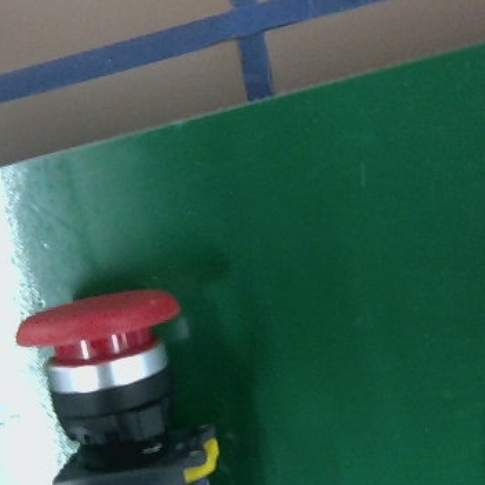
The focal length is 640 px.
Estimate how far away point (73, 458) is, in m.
0.158
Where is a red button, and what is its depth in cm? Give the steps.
Pixel: (94, 329)
Edge pixels: (19, 343), (177, 314)
Size in pixels = √((177 - 19)² + (343 - 314)²) = 161 px
Physical size ≈ 3.8 cm
Distance from the camera = focal length · physical size / size in pixels = 640 · 3.8 / 161 = 15.1 cm
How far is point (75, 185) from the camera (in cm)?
16.8
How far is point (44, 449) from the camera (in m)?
0.178
